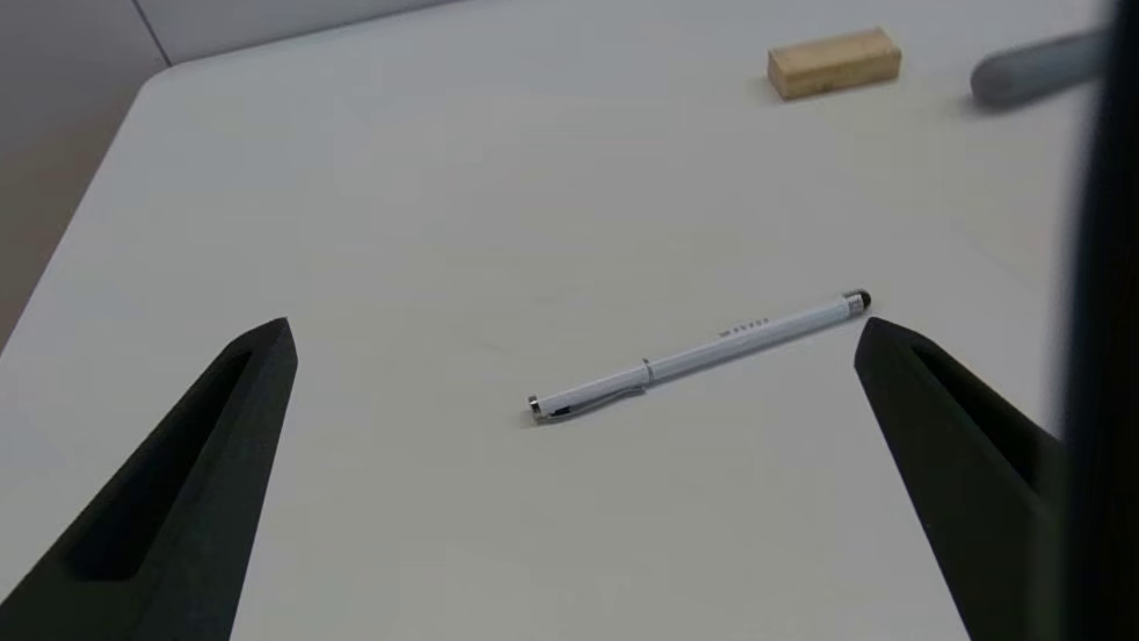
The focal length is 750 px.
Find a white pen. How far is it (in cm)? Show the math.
Location: (744, 339)
Edge pixels: (532, 412), (870, 298)
Size in the image = sqrt((870 - 532)^2 + (412 - 298)^2) = 357 px
True size ≈ 13.9 cm
Distance from the camera = focal length * true size / size in the image = 750 * 13.9 / 357 = 29.2 cm
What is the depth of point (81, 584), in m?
0.07
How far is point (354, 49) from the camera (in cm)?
54.2
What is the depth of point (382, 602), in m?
0.25
